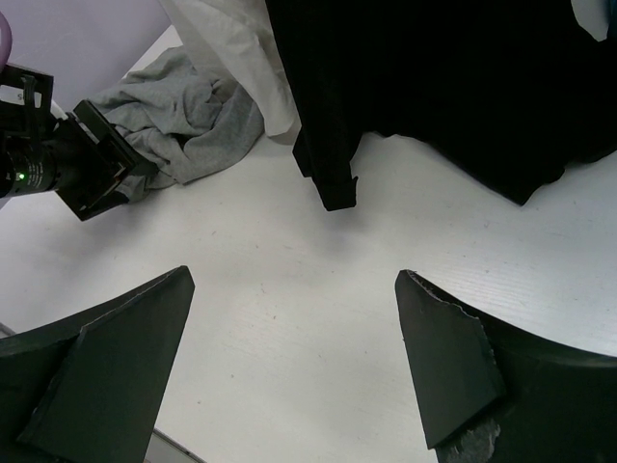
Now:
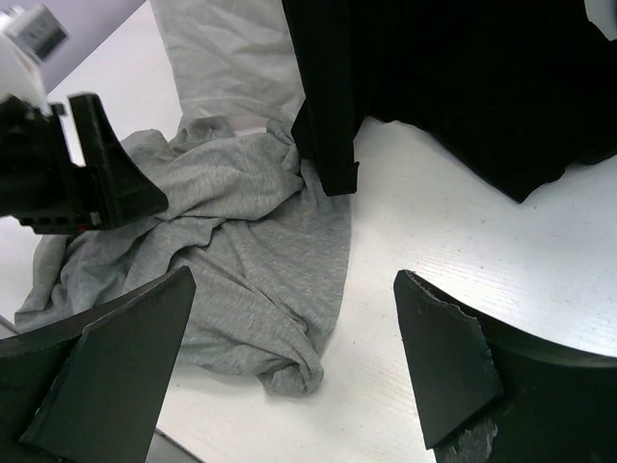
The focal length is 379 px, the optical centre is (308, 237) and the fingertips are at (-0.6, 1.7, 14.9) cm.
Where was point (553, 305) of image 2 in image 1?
[561, 304]
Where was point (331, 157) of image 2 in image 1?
[328, 174]
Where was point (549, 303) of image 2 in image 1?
[557, 302]
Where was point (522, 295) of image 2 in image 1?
[528, 296]
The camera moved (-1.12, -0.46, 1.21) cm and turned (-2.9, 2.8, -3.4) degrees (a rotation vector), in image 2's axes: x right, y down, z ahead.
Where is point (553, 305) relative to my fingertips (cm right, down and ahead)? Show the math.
Match in image 1: (561, 304)
Lens distortion: small
With the camera's turn undone = (561, 304) rotated by (2.9, -2.8, 3.4) degrees = (529, 296)
Parallax in x = 529 − 553 = -24 px
Pixels from centre = 529 − 308 = 221 px
Depth = (focal length × move right − pixels from centre × move ahead) ÷ parallax = (379 × (-1.12) − 221 × 1.21) ÷ (-24) = (-424.48 − 267.41) ÷ (-24) = -691.89 ÷ (-24) = 28.8 cm
Right of the camera ≈ 18.9 cm
Down from the camera ≈ 5.2 cm
Offset = (right, down, depth) − fingertips = (18.9, 5.2, 28.8) − (-0.6, 1.7, 14.9) = (19.5, 3.5, 13.9) cm
If I closed now, would that point be between the fingertips? no
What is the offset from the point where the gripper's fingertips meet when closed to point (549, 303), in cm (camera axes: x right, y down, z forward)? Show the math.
Match in image 1: (557, 302)
Lens distortion: small
With the camera's turn undone = (557, 302) rotated by (2.9, -2.8, 3.4) degrees = (526, 294)
Parallax in x = 526 − 549 = -23 px
Pixels from centre = 526 − 308 = 218 px
Depth = (focal length × move right − pixels from centre × move ahead) ÷ parallax = (379 × (-1.12) − 218 × 1.21) ÷ (-23) = (-424.48 − 263.78) ÷ (-23) = -688.26 ÷ (-23) = 29.9 cm
Right of the camera ≈ 19.3 cm
Down from the camera ≈ 5.3 cm
Offset = (right, down, depth) − fingertips = (19.3, 5.3, 29.9) − (-0.6, 1.7, 14.9) = (19.9, 3.6, 15.0) cm
If I closed now, would that point be between the fingertips? no
